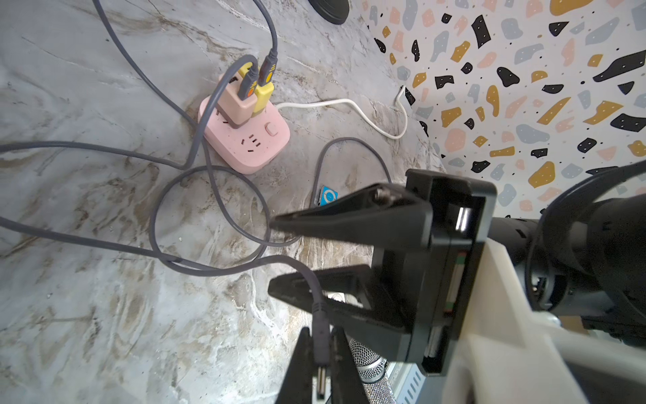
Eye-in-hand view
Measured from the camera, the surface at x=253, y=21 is 377 mm away.
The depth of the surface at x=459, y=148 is 610 mm.
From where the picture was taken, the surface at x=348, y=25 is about 520 mm away.
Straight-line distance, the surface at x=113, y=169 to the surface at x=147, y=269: 102 mm.
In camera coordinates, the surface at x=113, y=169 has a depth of 231 mm.
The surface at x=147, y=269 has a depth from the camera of 227 mm.
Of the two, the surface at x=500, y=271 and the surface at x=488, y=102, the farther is the surface at x=488, y=102.
